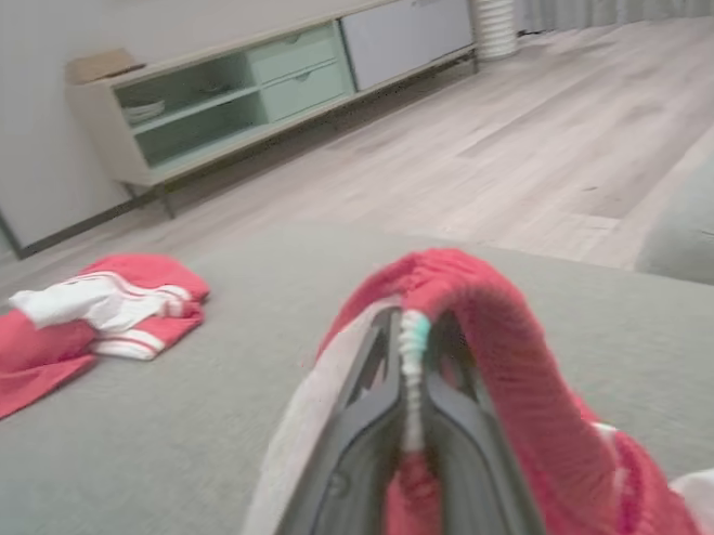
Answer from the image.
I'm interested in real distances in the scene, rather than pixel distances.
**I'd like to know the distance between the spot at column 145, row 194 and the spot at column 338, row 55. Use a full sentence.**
From the spot at column 145, row 194 to the spot at column 338, row 55 it is 1.00 m.

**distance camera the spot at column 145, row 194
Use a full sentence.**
The picture puts the spot at column 145, row 194 at a depth of 2.29 m.

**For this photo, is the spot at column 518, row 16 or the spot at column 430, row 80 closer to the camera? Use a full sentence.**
When the spot at column 518, row 16 and the spot at column 430, row 80 are compared by distance to the camera, the closer is the spot at column 430, row 80.

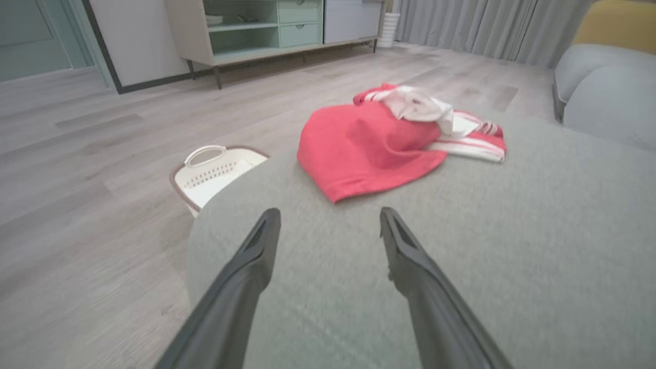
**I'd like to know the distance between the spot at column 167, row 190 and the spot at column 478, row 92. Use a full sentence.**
From the spot at column 167, row 190 to the spot at column 478, row 92 it is 1.98 m.

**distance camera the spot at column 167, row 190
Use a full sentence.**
The picture puts the spot at column 167, row 190 at a depth of 0.80 m.

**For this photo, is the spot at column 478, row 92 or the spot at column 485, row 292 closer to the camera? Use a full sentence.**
When the spot at column 478, row 92 and the spot at column 485, row 292 are compared by distance to the camera, the closer is the spot at column 485, row 292.

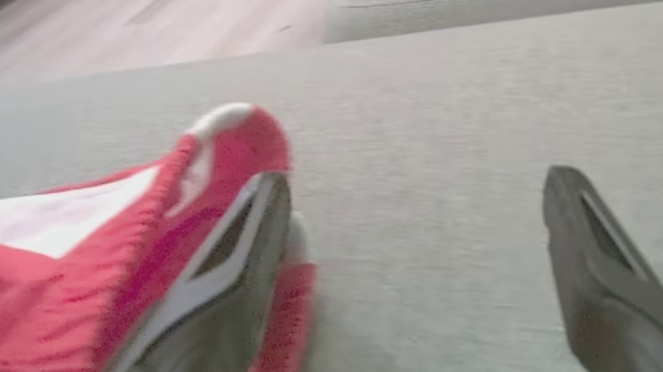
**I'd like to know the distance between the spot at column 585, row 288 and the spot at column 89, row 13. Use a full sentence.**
From the spot at column 585, row 288 to the spot at column 89, row 13 it is 2.18 m.

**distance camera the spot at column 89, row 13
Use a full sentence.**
The picture puts the spot at column 89, row 13 at a depth of 2.04 m.

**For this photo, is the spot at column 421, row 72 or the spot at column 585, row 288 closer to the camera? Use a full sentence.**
When the spot at column 421, row 72 and the spot at column 585, row 288 are compared by distance to the camera, the closer is the spot at column 585, row 288.

